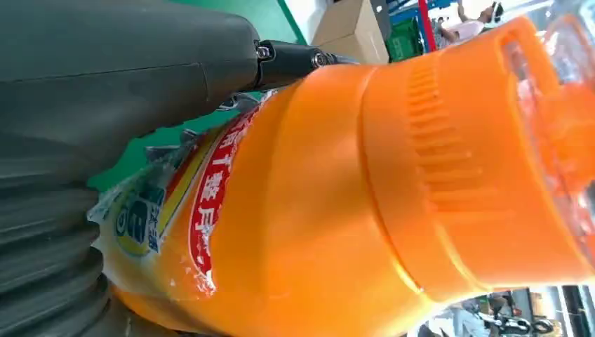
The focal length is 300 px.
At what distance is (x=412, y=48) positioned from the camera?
8.243ft

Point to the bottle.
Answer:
[337,196]
